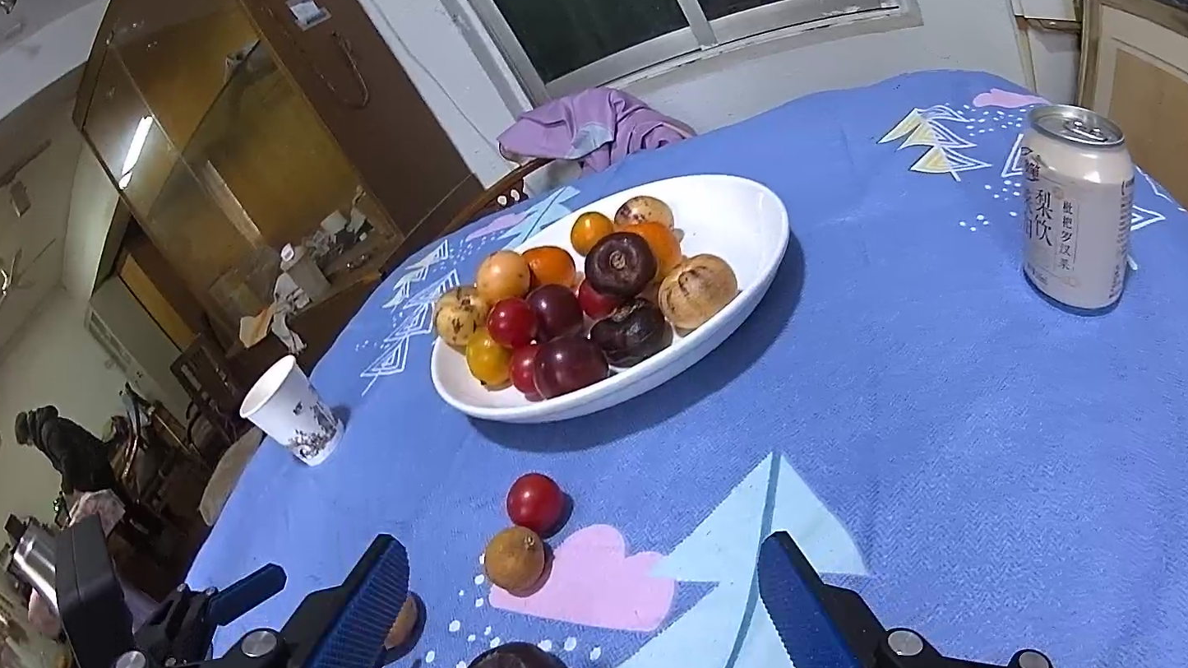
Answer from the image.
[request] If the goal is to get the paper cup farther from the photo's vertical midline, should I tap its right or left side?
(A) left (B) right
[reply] (B)
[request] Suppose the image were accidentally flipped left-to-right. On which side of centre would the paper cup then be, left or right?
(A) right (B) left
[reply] (A)
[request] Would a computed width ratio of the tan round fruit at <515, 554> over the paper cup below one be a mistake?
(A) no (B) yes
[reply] (A)
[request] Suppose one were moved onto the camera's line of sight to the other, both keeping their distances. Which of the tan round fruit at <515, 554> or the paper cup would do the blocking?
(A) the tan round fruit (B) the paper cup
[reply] (A)
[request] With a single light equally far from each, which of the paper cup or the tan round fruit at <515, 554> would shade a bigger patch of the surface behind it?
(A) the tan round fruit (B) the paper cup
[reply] (B)
